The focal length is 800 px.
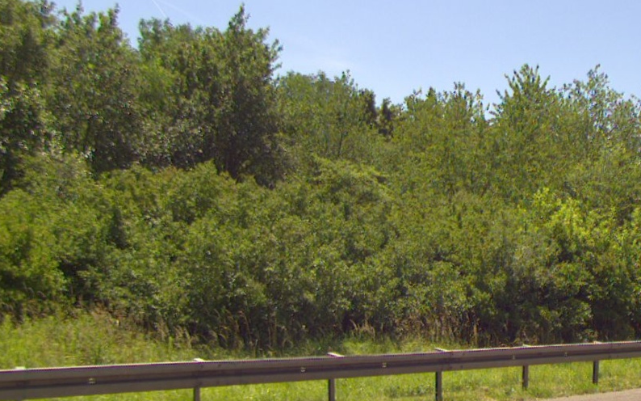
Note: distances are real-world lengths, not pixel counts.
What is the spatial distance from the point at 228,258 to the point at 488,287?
6.82 m

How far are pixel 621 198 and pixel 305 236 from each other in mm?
13631

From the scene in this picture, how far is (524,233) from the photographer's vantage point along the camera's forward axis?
22846 mm

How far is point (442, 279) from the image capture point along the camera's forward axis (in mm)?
18975

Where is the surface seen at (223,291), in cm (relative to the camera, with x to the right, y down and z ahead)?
(-186, 171, 1588)

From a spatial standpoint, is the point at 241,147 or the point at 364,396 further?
the point at 241,147

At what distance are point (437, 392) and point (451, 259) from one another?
9597mm

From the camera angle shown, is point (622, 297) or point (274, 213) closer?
point (274, 213)

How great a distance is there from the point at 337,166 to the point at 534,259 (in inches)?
463

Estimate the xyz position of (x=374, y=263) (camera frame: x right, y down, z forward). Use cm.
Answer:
(128, 139, 1845)

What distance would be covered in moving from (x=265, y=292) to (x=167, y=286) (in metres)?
2.15

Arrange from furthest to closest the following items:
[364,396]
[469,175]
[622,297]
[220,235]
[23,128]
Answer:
1. [469,175]
2. [23,128]
3. [622,297]
4. [220,235]
5. [364,396]

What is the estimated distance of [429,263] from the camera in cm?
2097

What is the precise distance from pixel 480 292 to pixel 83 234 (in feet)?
29.2

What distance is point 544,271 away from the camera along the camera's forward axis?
19.2 meters

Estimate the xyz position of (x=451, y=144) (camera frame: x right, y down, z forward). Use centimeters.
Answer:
(487, -198, 2970)

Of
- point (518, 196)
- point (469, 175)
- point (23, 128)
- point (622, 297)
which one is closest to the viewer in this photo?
point (622, 297)

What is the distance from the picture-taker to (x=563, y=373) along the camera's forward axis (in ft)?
52.9

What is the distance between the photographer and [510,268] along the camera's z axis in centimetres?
1964

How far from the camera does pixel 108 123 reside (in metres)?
26.9

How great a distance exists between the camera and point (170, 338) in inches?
563

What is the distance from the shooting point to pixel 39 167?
72.1 feet

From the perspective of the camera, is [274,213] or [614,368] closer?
[614,368]
